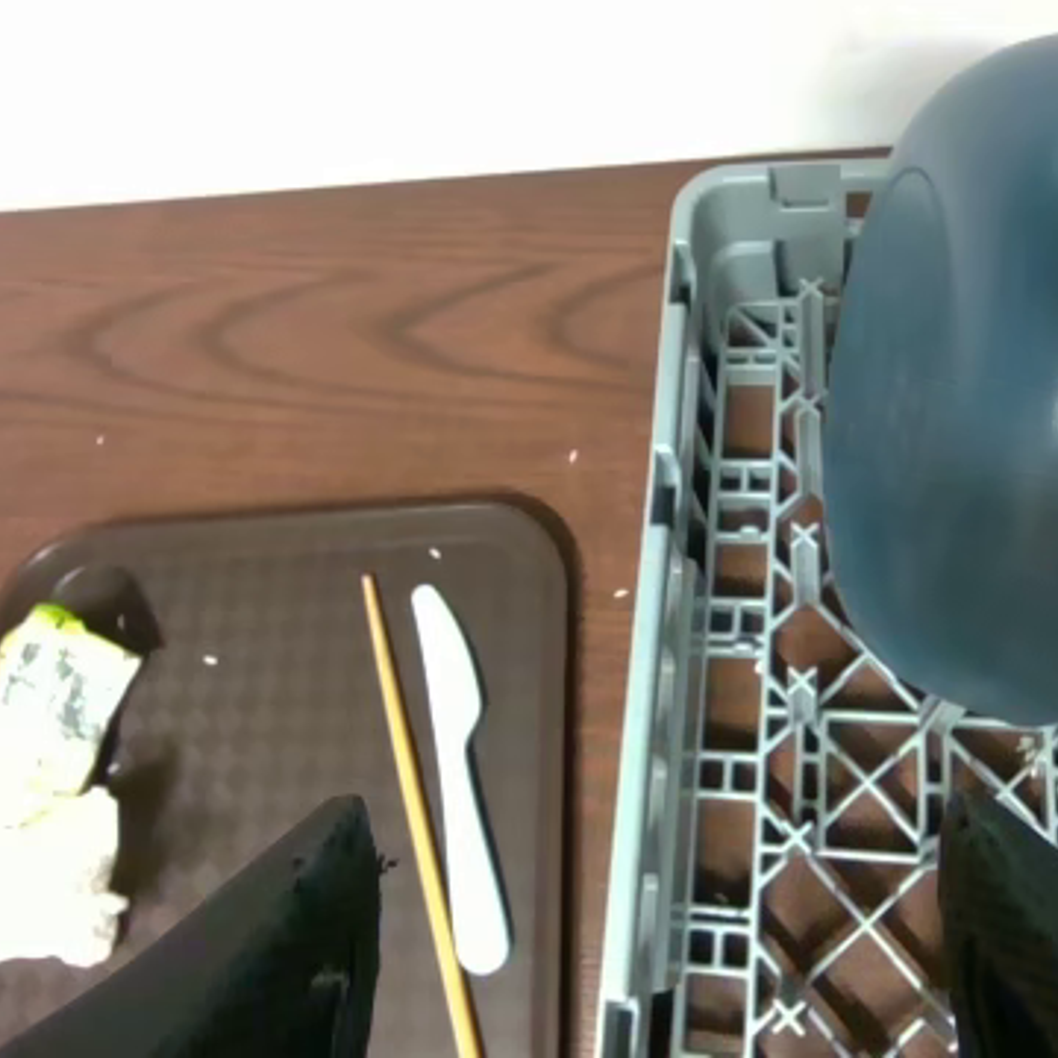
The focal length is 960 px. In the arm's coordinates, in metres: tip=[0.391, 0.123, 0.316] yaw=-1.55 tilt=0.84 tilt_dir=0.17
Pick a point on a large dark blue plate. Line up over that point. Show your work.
Large dark blue plate: at (1047, 351)
Going straight down, the gripper lands at: (796, 916)
Gap right in the image: about 0.068 m
Gap up in the image: about 0.109 m
Image right, in the arm's axes = (cos(yaw), sin(yaw)) = (cos(-1.55), sin(-1.55)) = (0.021, -1.000)
Image up, in the arm's axes = (-sin(yaw), cos(yaw)) = (1.000, 0.021)
Move = gap right * image right + gap up * image up = 0.068 * (0.021, -1.000) + 0.109 * (1.000, 0.021) = (0.110, -0.066) m
New position = tip + move = (0.391, 0.123) + (0.110, -0.066) = (0.501, 0.057) m
Distance to move = sqrt(0.110^2 + (-0.066)^2) = 0.128 m
Lined up already (within 0.02 m)? 0.128 >= 0.02, so no
